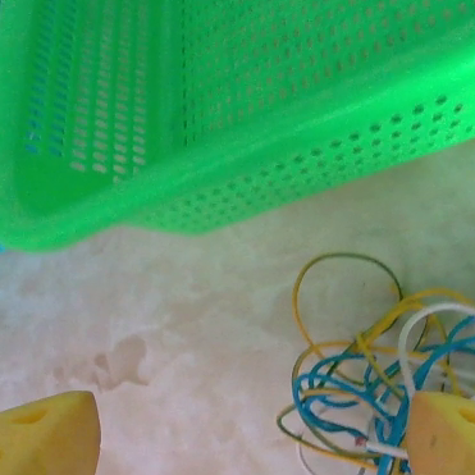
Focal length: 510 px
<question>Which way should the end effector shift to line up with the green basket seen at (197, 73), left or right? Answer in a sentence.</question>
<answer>The side of the gripper that the green basket seen at (197, 73) is on is the left.</answer>
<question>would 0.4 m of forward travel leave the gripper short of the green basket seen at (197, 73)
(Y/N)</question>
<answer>N</answer>
